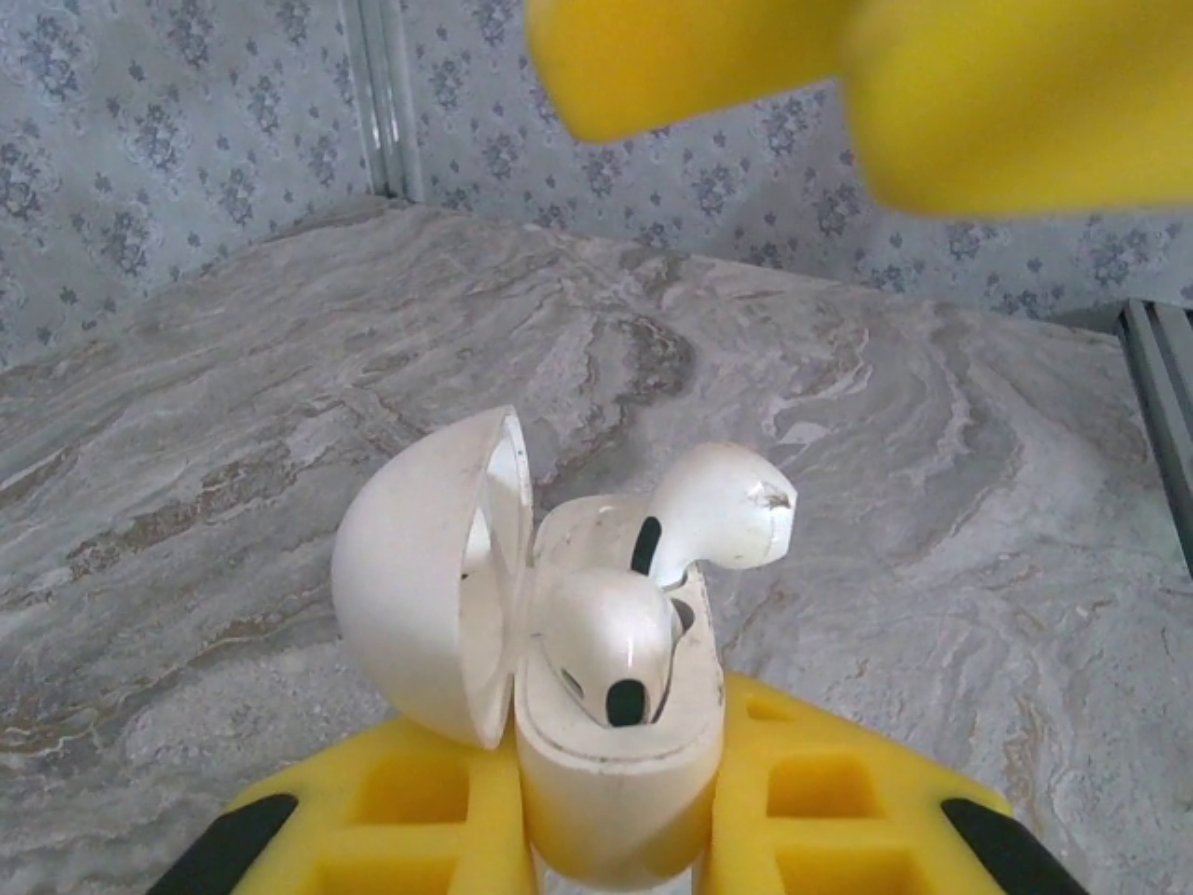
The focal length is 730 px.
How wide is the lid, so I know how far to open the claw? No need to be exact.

About 19 millimeters.

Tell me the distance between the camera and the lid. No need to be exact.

About 65 millimeters.

